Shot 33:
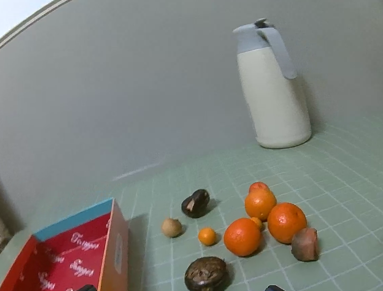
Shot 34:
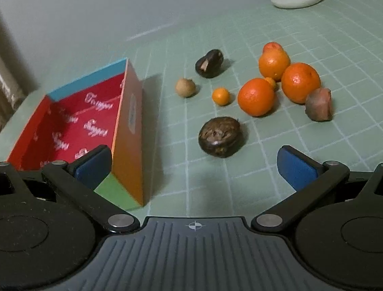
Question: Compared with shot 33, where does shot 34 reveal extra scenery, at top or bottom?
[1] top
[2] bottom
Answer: 2

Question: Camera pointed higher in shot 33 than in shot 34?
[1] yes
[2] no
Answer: 1

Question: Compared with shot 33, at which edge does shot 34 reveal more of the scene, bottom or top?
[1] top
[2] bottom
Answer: 2

